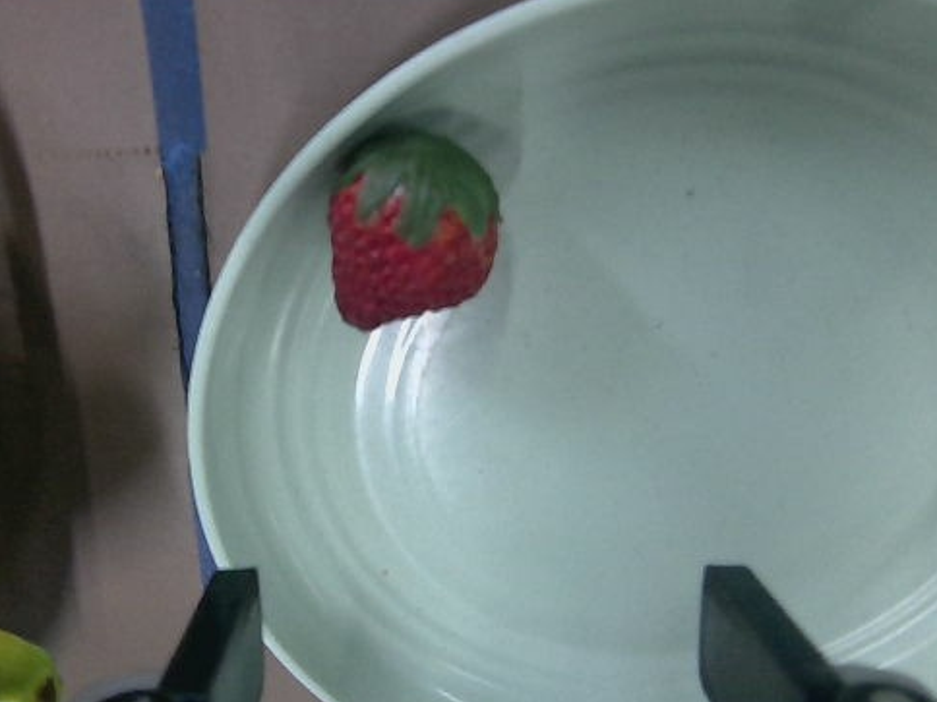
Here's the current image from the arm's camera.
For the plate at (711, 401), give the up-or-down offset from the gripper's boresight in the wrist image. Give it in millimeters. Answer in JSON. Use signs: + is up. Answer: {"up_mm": 27}
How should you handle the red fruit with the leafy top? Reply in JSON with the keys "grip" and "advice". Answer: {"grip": "gentle", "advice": "Close the fingers softly around its sides and avoid squeezing or knocking the dish rim."}
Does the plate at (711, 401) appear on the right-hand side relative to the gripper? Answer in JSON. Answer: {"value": true}
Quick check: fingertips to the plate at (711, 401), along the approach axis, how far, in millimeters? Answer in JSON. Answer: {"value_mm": 38}
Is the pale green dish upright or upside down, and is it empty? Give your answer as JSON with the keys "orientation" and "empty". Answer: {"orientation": "upright", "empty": false}
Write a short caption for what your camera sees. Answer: A lone strawberry in a pale green dish
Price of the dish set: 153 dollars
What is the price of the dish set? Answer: The dish set costs 153 dollars.
